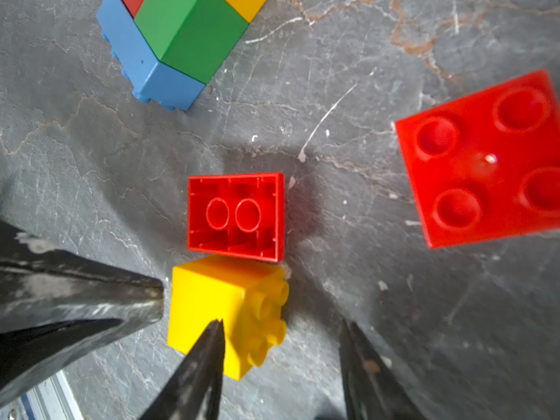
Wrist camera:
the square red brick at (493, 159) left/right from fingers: Right by 5 cm.
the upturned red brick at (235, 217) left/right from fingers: Left by 2 cm.
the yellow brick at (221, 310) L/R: Left.
